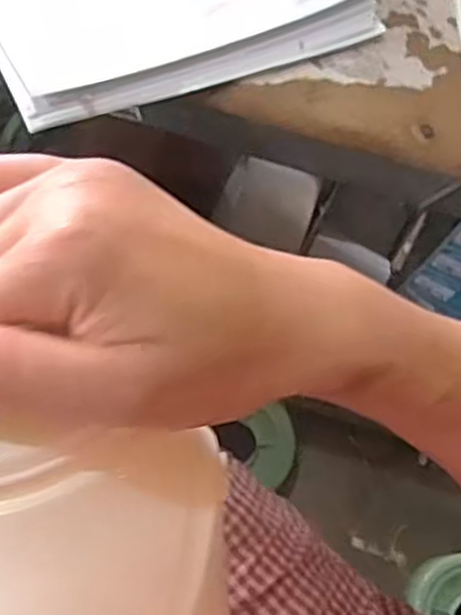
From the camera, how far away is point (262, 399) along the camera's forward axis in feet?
0.737

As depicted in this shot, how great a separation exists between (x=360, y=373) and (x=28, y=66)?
294 millimetres

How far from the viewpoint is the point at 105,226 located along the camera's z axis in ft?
0.656

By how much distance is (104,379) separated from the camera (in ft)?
0.640

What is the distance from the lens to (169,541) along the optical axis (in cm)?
24.1

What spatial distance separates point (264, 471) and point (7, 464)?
707 millimetres

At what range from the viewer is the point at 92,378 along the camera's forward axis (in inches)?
7.64

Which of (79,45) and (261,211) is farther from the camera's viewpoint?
(261,211)

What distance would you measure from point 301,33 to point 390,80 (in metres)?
0.064

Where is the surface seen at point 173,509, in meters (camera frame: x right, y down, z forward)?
(-0.018, 0.065, 0.241)

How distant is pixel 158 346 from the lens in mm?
201

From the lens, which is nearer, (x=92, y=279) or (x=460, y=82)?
(x=92, y=279)

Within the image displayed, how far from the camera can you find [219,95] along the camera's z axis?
472 mm

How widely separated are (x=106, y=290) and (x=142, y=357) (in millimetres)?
20

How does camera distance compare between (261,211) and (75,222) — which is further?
(261,211)

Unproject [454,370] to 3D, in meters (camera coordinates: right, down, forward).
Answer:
(0.073, 0.021, 0.259)

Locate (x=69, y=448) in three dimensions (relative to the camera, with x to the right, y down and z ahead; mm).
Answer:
(-47, 42, 217)

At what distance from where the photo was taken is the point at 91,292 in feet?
0.645

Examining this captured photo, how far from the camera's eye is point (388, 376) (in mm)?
247

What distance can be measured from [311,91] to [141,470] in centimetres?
31.3

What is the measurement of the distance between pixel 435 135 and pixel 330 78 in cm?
7.4

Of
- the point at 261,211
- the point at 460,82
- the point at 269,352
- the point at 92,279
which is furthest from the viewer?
the point at 261,211

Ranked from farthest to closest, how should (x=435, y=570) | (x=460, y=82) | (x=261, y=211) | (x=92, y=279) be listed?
(x=261, y=211), (x=435, y=570), (x=460, y=82), (x=92, y=279)
